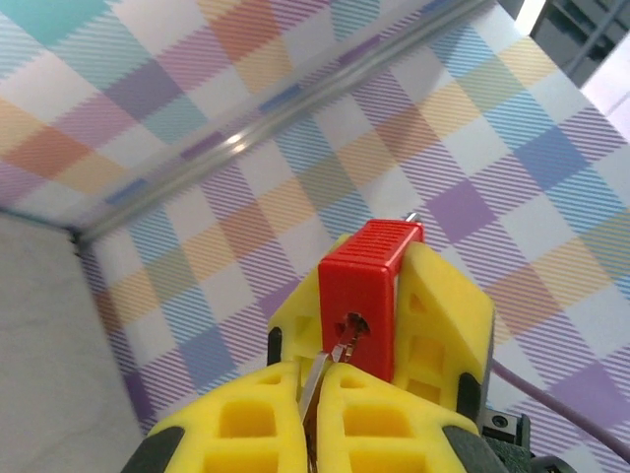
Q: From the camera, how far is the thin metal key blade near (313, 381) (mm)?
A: 78
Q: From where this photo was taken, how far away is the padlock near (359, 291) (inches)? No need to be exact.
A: 5
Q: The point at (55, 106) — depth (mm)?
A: 517
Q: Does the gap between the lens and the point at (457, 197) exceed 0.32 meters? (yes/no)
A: Yes.
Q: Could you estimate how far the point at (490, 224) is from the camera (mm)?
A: 660
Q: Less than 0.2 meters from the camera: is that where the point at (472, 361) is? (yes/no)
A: Yes.
